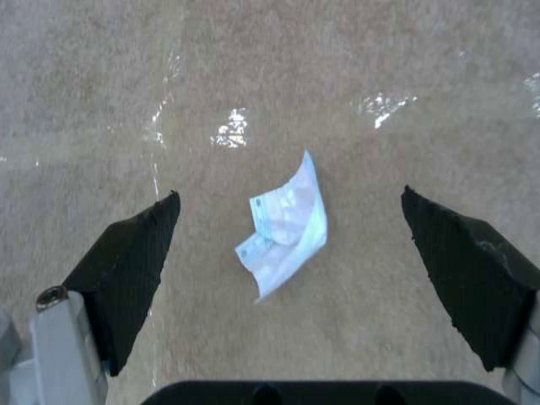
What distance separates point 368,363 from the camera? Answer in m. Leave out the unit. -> 0.299
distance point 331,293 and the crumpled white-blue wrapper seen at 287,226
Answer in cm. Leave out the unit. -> 7.7
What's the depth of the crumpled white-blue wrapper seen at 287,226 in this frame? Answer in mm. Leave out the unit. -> 320
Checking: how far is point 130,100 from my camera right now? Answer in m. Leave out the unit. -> 0.393
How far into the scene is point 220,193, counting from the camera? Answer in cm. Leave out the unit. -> 34.6
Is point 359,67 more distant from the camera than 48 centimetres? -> no
